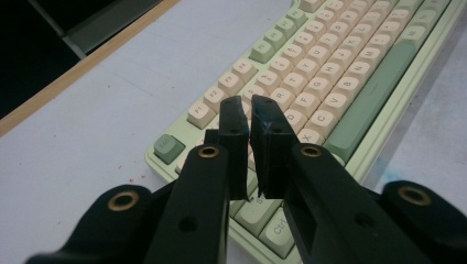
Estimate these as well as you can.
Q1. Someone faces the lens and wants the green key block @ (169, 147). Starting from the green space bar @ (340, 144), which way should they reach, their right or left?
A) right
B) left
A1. A) right

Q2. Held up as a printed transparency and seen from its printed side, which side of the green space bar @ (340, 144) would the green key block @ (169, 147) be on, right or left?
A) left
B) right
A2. A) left

